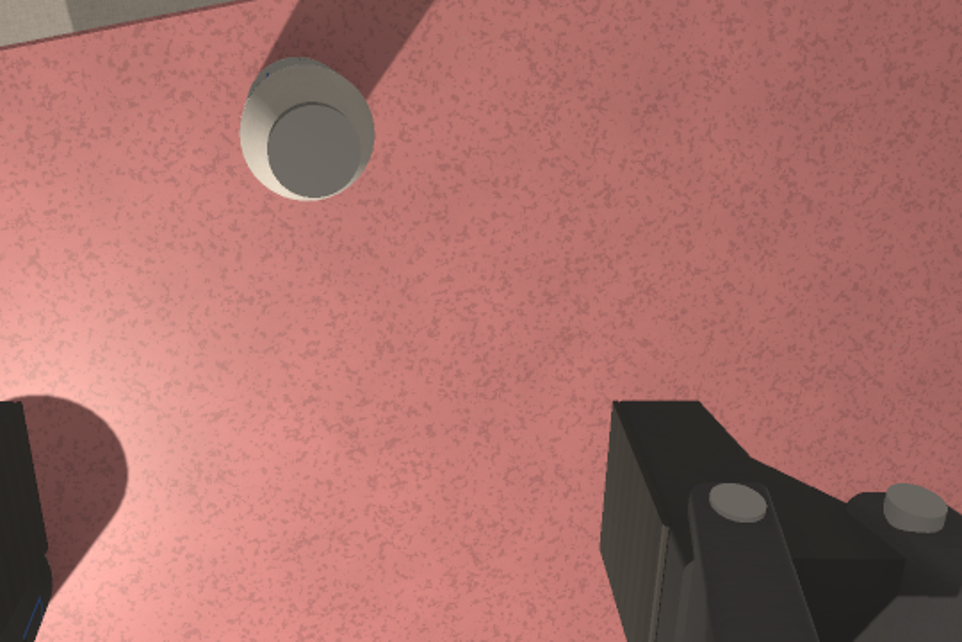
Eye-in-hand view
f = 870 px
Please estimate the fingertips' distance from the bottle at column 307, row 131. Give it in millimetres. roughly 189 millimetres
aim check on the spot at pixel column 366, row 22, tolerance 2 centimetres yes
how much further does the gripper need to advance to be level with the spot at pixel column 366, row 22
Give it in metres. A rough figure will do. roughly 0.34 metres
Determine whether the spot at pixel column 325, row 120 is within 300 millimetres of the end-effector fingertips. yes
